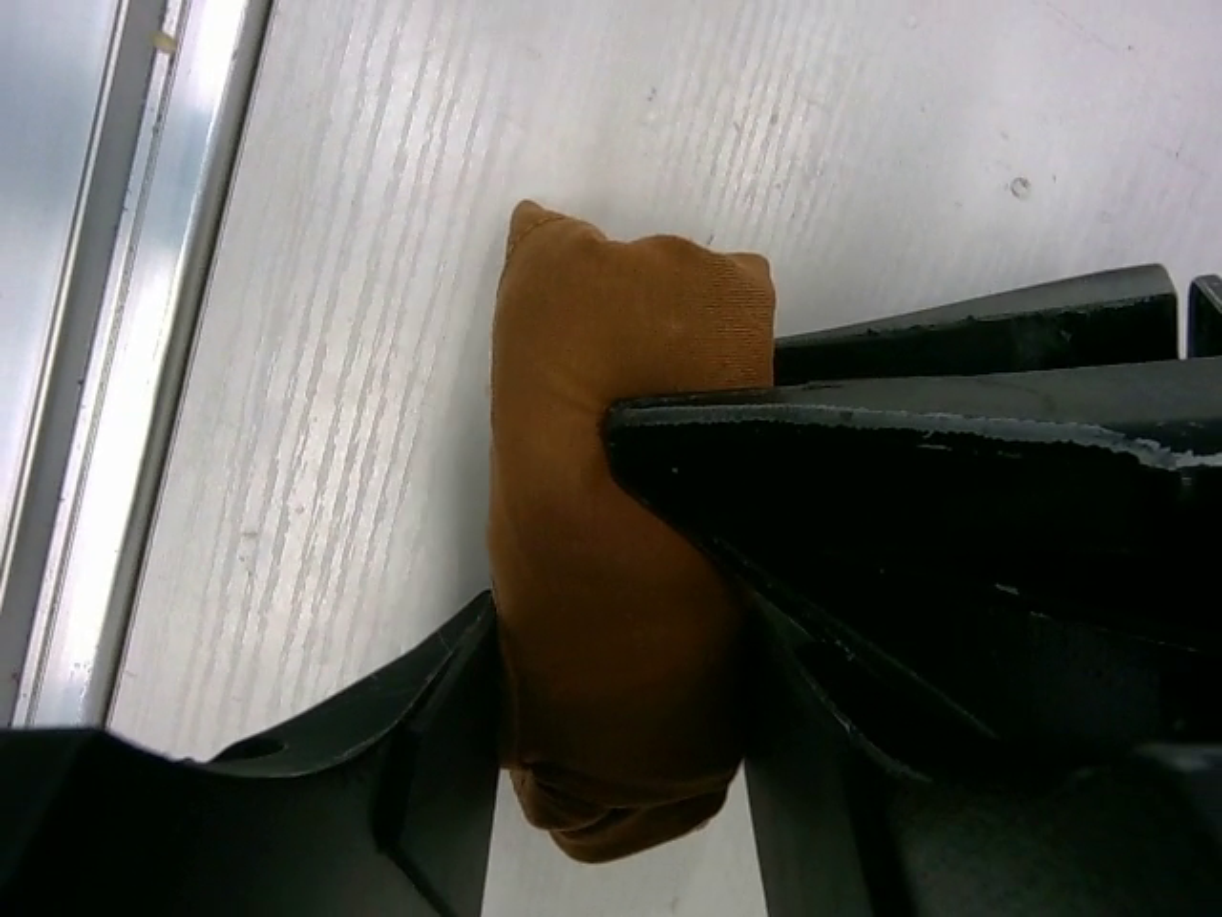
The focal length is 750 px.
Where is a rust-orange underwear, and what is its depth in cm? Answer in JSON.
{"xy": [598, 363], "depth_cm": 11.1}
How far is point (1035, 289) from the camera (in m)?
0.126
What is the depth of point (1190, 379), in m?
0.080
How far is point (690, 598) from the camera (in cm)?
11.6
